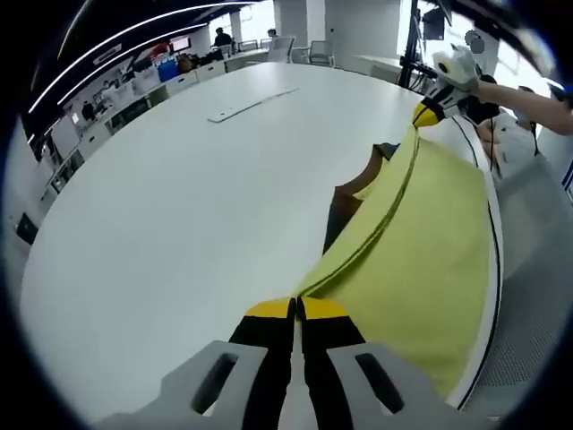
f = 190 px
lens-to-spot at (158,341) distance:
4.4 in
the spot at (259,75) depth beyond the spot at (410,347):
20.7 in
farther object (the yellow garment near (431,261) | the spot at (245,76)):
the spot at (245,76)
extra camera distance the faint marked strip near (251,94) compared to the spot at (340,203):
10.0 in
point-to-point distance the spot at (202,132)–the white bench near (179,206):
7.9 in
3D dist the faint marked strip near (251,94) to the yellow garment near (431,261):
21.8 in
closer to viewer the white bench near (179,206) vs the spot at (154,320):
the spot at (154,320)
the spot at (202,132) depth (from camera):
12.7 in
